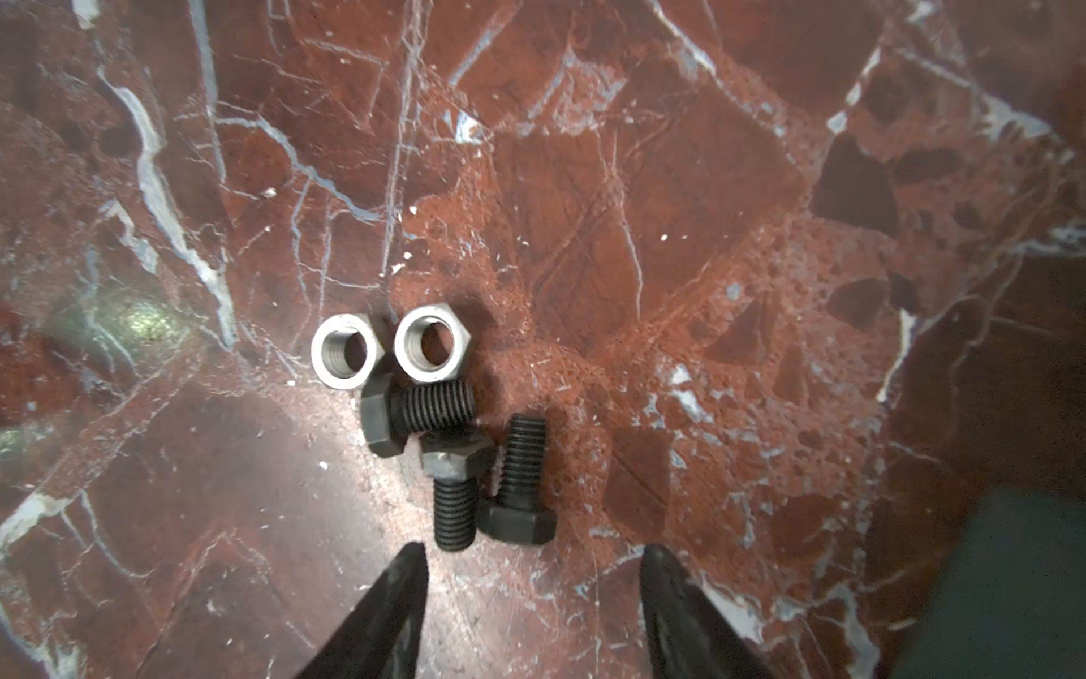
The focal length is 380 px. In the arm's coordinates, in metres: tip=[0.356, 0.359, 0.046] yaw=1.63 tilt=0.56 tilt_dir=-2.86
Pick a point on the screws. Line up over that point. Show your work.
Screws: at (453, 505)
Going straight down, the gripper lands at: (530, 538)
Gap right in the picture: about -0.024 m
Gap up in the picture: about 0.006 m
Picture right, in the arm's axes = (cos(yaw), sin(yaw)) = (cos(1.63), sin(1.63)) = (-0.059, 0.998)
Picture up, in the arm's axes = (-sin(yaw), cos(yaw)) = (-0.998, -0.059)
Move = gap right * picture right + gap up * picture up = -0.024 * (-0.059, 0.998) + 0.006 * (-0.998, -0.059) = (-0.005, -0.024) m
New position = tip + move = (0.356, 0.359) + (-0.005, -0.024) = (0.351, 0.335) m
Distance to move = sqrt((-0.005)^2 + (-0.024)^2) = 0.025 m
Lined up already (within 0.02 m)? 0.025 >= 0.02, so no
